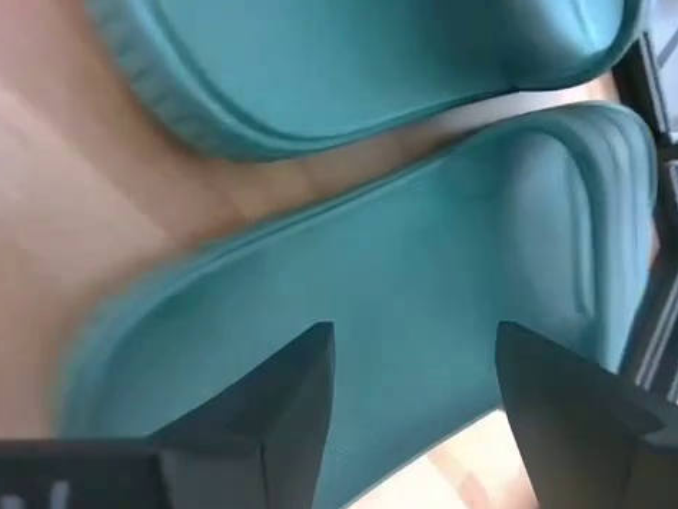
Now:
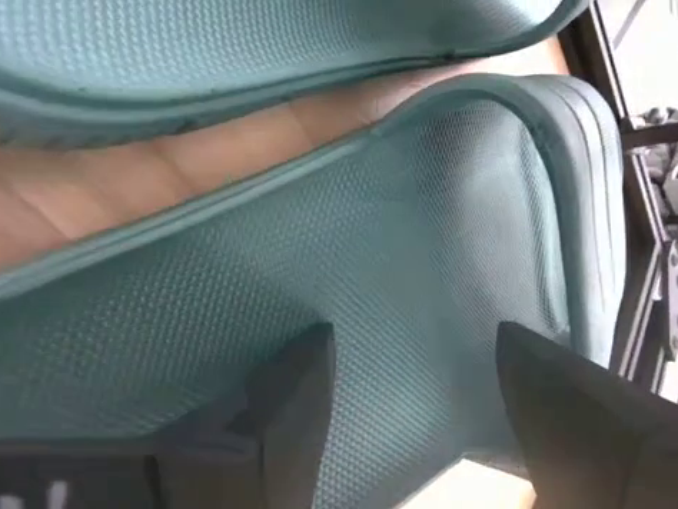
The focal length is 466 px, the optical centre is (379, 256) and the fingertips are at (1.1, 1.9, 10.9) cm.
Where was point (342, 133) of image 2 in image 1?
[429, 151]
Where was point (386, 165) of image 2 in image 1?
[463, 176]
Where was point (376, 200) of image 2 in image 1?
[453, 202]
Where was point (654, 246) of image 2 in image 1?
out of view
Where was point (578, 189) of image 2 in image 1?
[608, 205]
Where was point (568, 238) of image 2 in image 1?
[598, 241]
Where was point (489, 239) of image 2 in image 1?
[536, 237]
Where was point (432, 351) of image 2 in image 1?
[479, 324]
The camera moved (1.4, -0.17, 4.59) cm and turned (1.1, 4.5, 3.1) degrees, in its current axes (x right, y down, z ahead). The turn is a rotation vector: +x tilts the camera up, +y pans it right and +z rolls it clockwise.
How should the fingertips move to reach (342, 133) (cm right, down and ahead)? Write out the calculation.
Match in image 1: (429, 151)
Lens distortion: small
Corrected for the turn = (429, 151) rotated by (-1.1, -4.5, -3.1) degrees = (387, 159)
Parallax in x = 387 - 342 = 45 px
Pixels from centre = 387 - 379 = 8 px
Depth = (focal length × move right - pixels from centre × move ahead) / parallax = (466 × 1.4 - 8 × 4.59) / 45 = (652.4 - 36.72) / 45 = 615.68 / 45 = 13.7 cm
Right of the camera = (x - centre x) × depth / focal length = (342 - 379) × 13.7 / 466 = -1.1 cm
Down from the camera = (y - centre y) × depth / focal length = (133 - 256) × 13.7 / 466 = -3.6 cm
From the fingertips = (right, down, depth) - fingertips = (-1.1, -3.6, 13.7) - (1.1, 1.9, 10.9) = (-2.2, -5.5, 2.8) cm
Would the fingertips close on that exact spot? no
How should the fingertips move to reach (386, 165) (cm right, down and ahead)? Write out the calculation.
Match in image 1: (463, 176)
Lens distortion: small
Corrected for the turn = (463, 176) rotated by (-1.1, -4.5, -3.1) degrees = (421, 183)
Parallax in x = 421 - 386 = 35 px
Pixels from centre = 421 - 379 = 42 px
Depth = (focal length × move right - pixels from centre × move ahead) / parallax = (466 × 1.4 - 42 × 4.59) / 35 = (652.4 - 192.78) / 35 = 459.62 / 35 = 13.1 cm
Right of the camera = (x - centre x) × depth / focal length = (386 - 379) × 13.1 / 466 = 0.2 cm
Down from the camera = (y - centre y) × depth / focal length = (165 - 256) × 13.1 / 466 = -2.6 cm
From the fingertips = (right, down, depth) - fingertips = (0.2, -2.6, 13.1) - (1.1, 1.9, 10.9) = (-0.9, -4.5, 2.2) cm
Would the fingertips close on that exact spot? no
